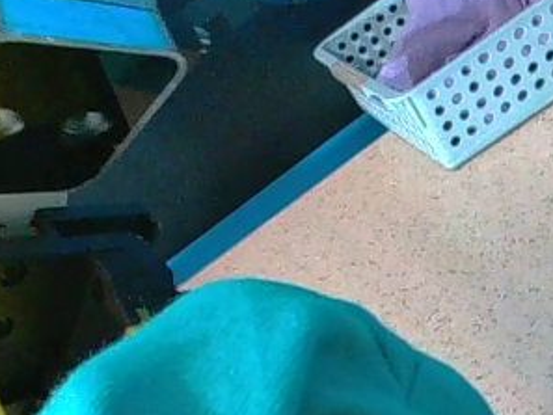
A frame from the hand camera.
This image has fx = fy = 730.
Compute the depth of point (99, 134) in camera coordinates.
0.146 m
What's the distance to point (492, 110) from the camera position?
0.593 m
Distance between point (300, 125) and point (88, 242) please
0.613 m
